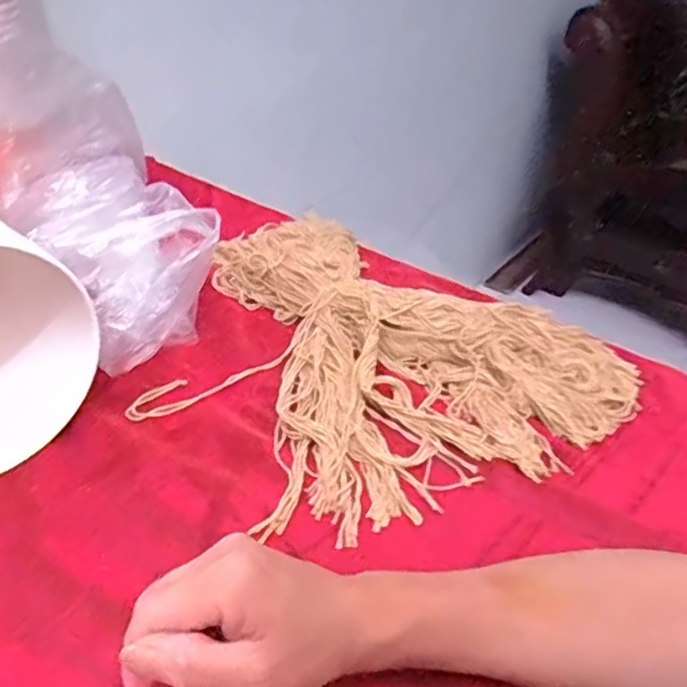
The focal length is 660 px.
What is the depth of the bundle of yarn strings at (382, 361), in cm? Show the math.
Opposite edges: (217, 245), (633, 419)
True span ~ 38.5 cm
Apparent span = sqrt((633 - 217)**2 + (419 - 245)**2) = 451 px
Depth = focal length * true span / apparent span = 660 * 38.5 / 451 = 56.3 cm
